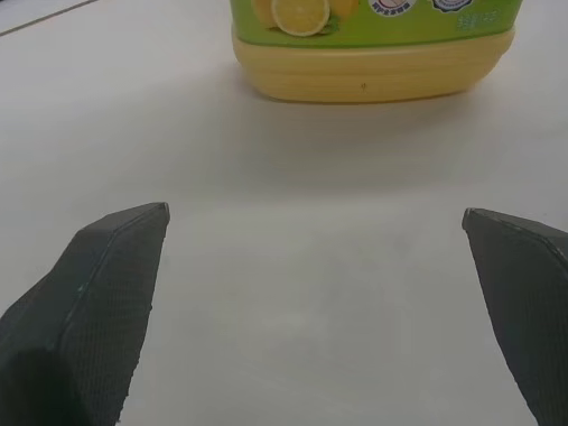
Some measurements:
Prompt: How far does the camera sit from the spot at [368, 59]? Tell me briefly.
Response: I'd estimate 19.7 cm.

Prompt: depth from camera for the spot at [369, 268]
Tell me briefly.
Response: That's 15.5 cm.

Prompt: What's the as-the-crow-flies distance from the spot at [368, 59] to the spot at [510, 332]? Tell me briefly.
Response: Approximately 14.8 cm.

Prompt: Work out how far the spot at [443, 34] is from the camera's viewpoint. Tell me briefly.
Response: The spot at [443, 34] sits about 18.9 cm away.

